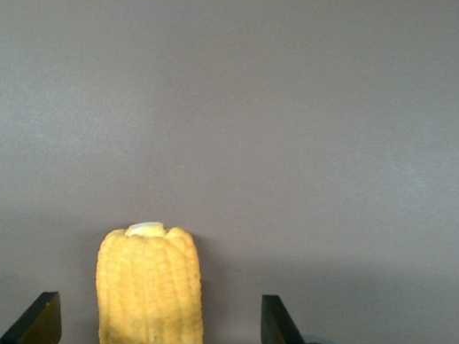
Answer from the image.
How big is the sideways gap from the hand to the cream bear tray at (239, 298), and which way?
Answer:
I don't see a cream bear tray.
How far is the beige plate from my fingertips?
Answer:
I'd need a view that shows the beige plate, and this one doesn't.
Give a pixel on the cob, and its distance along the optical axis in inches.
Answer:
(149, 305), 5.9 inches
